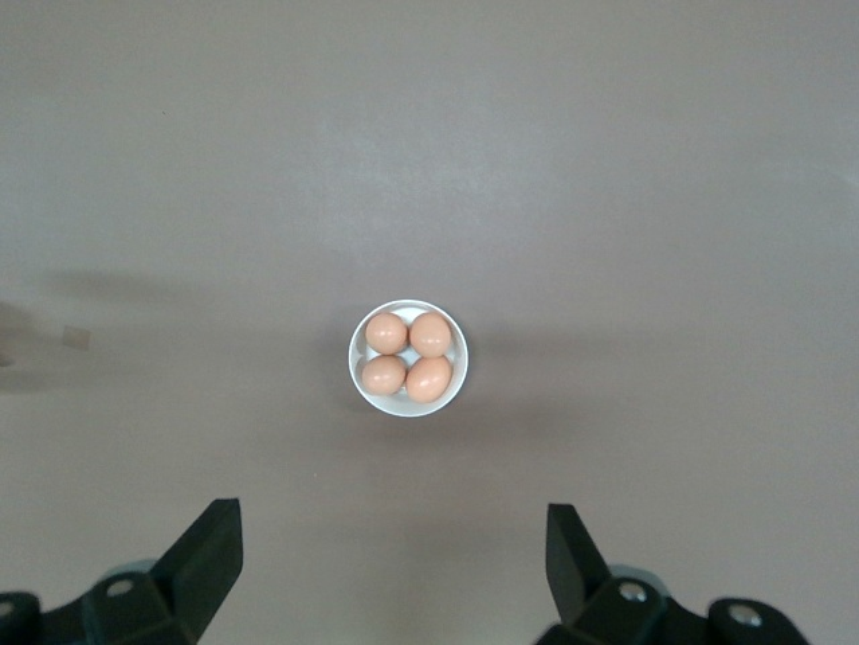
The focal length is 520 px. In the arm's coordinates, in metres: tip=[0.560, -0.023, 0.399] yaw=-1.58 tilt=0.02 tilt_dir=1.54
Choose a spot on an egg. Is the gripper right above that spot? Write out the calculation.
Egg: at (431, 329)
Going straight down, the gripper lands at: (426, 344)
Error right in the image ≈ 0.006 m
Error up in the image ≈ 0.014 m
Image right, in the arm's axes = (cos(yaw), sin(yaw)) = (cos(-1.58), sin(-1.58)) = (-0.009, -1.000)
Image up, in the arm's axes = (-sin(yaw), cos(yaw)) = (1.000, -0.009)
Move = error right * image right + error up * image up = 0.006 * (-0.009, -1.000) + 0.014 * (1.000, -0.009) = (0.014, -0.006) m
Target = tip + move = (0.560, -0.023) + (0.014, -0.006) = (0.574, -0.029) m
Distance to move = sqrt(0.014^2 + (-0.006)^2) = 0.015 m
Lined up (within 0.02 m)? 0.015 < 0.02, so yes
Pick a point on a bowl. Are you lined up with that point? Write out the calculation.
Bowl: at (397, 403)
Going straight down, the gripper lands at: (426, 344)
Error right in the image ≈ -0.030 m
Error up in the image ≈ -0.063 m
Image right, in the arm's axes = (cos(yaw), sin(yaw)) = (cos(-1.58), sin(-1.58)) = (-0.009, -1.000)
Image up, in the arm's axes = (-sin(yaw), cos(yaw)) = (1.000, -0.009)
Move = error right * image right + error up * image up = -0.030 * (-0.009, -1.000) + (-0.063) * (1.000, -0.009) = (-0.063, 0.031) m
Target = tip + move = (0.560, -0.023) + (-0.063, 0.031) = (0.497, 0.008) m
Distance to move = sqrt((-0.063)^2 + 0.031^2) = 0.070 m
Lined up (within 0.02 m)? 0.070 >= 0.02, so no
